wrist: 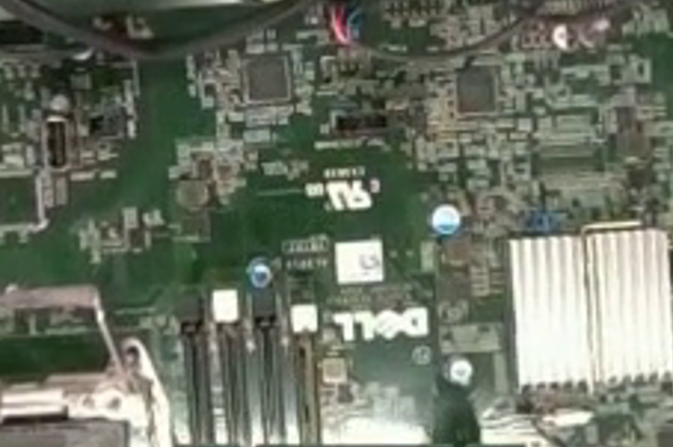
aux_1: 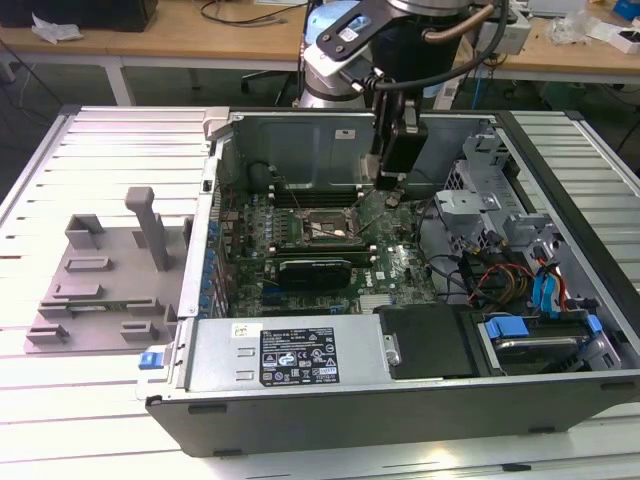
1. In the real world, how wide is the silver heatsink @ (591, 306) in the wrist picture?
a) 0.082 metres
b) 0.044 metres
b) 0.044 metres
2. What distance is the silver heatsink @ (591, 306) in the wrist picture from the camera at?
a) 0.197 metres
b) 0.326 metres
b) 0.326 metres
